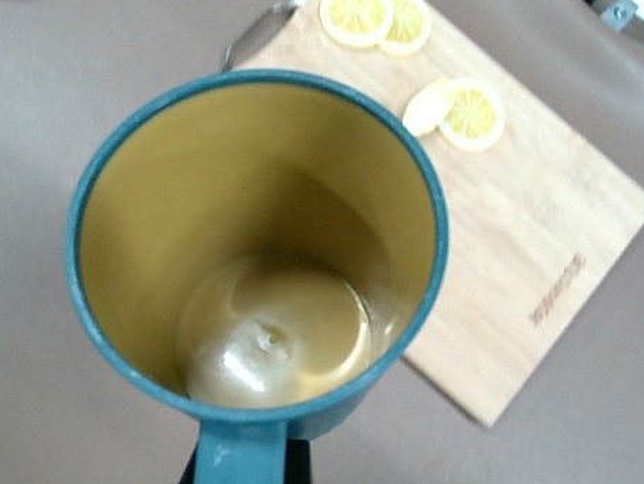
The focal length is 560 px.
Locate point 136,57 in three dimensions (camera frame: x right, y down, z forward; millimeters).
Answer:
(-150, -148, 449)

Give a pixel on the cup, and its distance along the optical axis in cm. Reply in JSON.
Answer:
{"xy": [254, 242], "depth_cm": 19.5}

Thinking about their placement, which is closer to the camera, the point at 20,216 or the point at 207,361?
the point at 207,361

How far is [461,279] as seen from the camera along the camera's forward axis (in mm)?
439

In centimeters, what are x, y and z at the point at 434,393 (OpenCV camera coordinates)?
(8.6, 11.7, 42.4)

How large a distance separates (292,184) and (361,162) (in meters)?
0.029

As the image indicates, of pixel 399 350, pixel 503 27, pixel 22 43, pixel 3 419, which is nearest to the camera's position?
pixel 399 350

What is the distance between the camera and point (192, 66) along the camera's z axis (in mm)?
455

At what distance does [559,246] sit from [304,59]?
254 mm

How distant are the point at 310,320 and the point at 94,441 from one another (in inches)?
10.39

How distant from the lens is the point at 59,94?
431 millimetres

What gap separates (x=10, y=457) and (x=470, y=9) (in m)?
0.514

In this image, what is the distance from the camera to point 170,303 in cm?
17.9

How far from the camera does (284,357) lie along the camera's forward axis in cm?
19.3

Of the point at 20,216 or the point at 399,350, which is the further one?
the point at 20,216

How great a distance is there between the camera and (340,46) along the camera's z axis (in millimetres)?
461

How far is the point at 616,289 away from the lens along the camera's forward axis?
46.7 cm

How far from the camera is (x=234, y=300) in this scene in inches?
7.90
